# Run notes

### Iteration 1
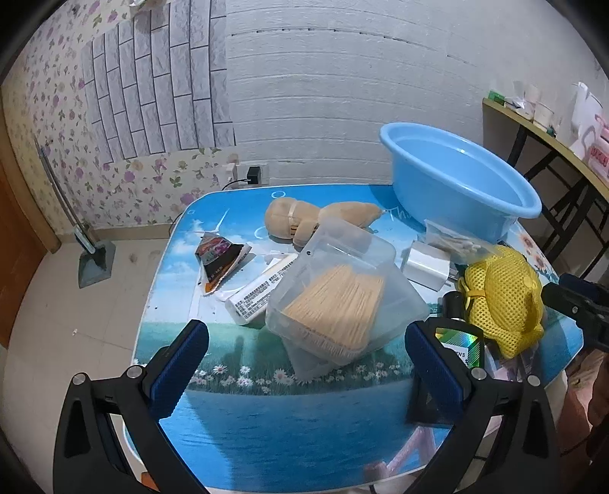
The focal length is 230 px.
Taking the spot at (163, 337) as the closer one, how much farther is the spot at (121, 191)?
About 0.638 m
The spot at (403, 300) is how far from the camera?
About 0.169 m
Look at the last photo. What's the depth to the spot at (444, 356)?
About 0.071 m
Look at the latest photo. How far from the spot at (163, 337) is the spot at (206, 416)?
About 0.082 m

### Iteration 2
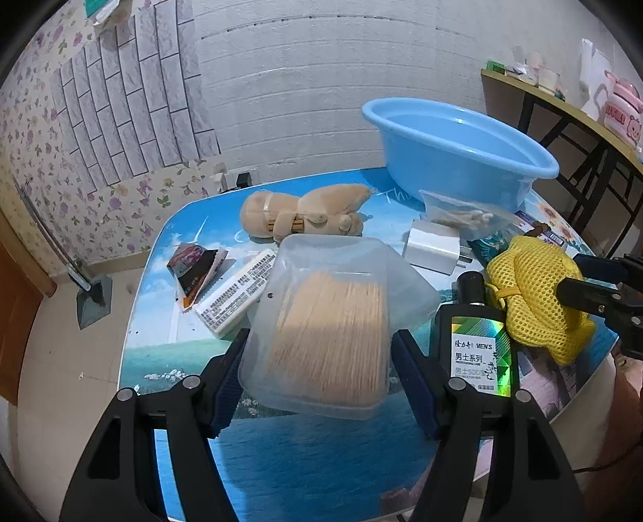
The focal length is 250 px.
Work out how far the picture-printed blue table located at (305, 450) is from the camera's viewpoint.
About 0.111 m
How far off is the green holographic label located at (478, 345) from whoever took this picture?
About 0.124 m

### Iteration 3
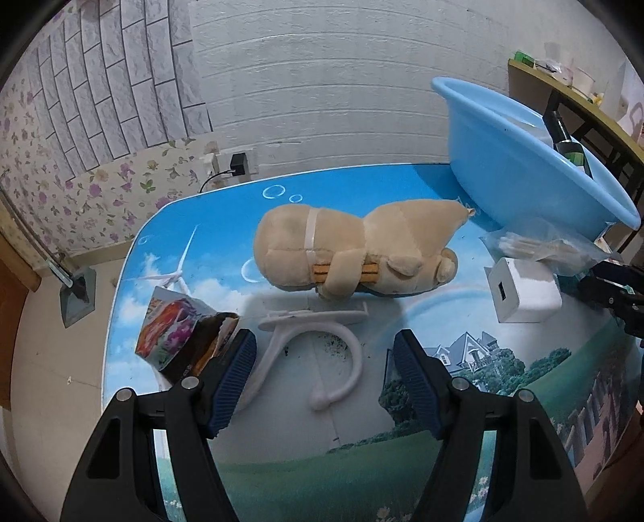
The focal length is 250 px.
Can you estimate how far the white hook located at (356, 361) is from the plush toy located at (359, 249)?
About 0.054 m

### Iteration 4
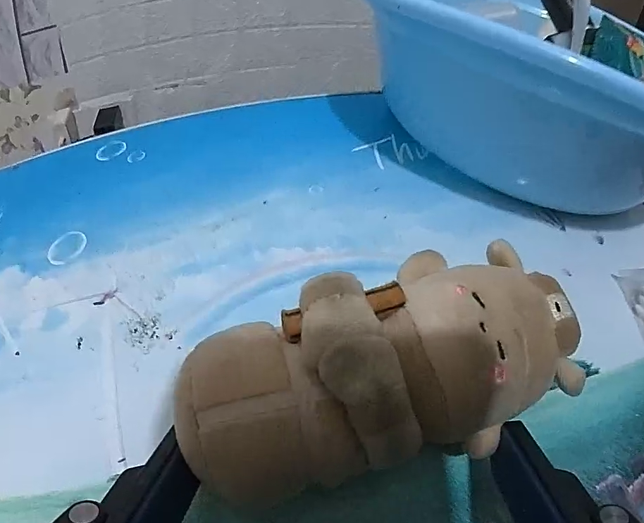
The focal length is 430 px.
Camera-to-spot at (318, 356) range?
About 0.088 m
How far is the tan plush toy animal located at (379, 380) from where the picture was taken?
About 0.086 m
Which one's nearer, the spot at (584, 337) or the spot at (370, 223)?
The spot at (584, 337)
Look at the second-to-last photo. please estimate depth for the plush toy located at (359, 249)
About 0.111 m
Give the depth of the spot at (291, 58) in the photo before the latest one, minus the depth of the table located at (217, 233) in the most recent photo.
0.243 m
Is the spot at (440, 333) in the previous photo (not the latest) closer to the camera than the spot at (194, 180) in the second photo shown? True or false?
True
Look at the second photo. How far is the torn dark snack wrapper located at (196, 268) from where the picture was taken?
About 0.185 m
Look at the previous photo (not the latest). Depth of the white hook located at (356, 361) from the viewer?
About 0.114 m
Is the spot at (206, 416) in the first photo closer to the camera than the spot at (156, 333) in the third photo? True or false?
False
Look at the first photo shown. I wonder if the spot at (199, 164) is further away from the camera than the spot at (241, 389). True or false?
True
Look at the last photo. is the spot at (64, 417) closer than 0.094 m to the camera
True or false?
False
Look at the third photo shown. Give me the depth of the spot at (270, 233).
About 0.113 m
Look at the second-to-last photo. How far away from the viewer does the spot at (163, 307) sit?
About 0.106 m
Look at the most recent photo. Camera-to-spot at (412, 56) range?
About 0.182 m
